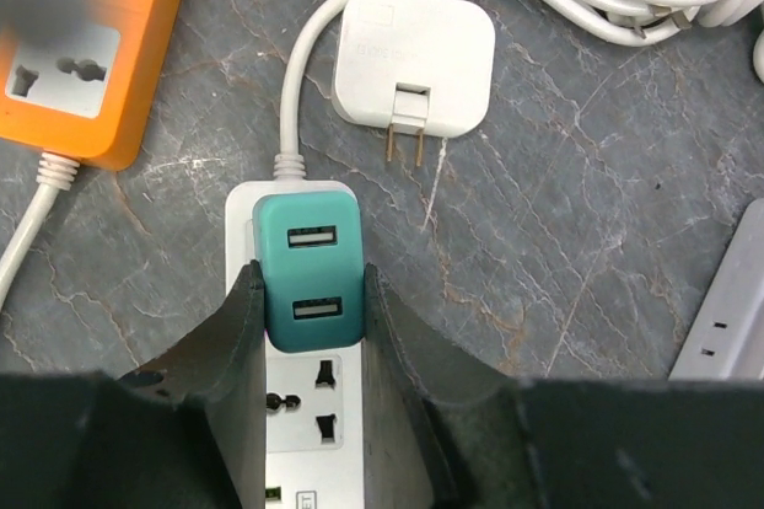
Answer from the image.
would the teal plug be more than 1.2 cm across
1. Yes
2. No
1
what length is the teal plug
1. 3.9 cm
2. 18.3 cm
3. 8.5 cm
1
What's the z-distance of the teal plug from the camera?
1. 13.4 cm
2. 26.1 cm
1
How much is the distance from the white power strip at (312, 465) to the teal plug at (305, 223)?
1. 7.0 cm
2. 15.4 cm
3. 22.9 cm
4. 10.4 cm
4
